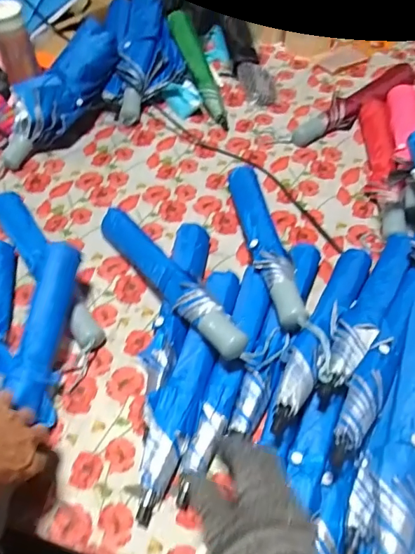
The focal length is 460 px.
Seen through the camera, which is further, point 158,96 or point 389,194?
point 158,96

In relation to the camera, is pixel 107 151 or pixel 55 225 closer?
pixel 55 225

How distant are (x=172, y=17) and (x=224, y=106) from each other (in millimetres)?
263

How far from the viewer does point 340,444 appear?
19.02 inches

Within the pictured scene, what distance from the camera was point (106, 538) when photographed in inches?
19.89

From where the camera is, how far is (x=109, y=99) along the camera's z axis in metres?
0.977

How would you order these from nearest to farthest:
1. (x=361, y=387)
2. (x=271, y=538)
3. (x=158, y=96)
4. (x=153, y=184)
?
(x=271, y=538) → (x=361, y=387) → (x=153, y=184) → (x=158, y=96)

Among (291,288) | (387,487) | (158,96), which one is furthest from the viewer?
(158,96)

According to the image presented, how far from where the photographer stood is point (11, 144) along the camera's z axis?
0.893 m

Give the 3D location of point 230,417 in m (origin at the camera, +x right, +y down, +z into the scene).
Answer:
(0.028, 0.172, 0.561)

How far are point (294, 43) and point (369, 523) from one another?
1.098 meters

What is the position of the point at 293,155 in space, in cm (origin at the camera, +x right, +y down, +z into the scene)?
(17.1, -24.1, 90.6)

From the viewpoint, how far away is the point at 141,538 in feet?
1.655

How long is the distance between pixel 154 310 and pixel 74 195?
311 mm

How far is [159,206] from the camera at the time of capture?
2.712 ft

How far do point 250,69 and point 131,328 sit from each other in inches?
27.45

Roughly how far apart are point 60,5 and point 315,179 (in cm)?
80.8

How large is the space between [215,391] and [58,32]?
974 millimetres

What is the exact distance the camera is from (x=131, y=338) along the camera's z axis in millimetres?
661

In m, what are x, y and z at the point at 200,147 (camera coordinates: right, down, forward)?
(-0.014, -0.264, 0.927)

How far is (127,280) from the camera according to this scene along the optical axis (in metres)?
0.724

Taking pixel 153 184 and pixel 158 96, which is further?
pixel 158 96

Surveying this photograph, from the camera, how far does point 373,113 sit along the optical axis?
2.996 ft
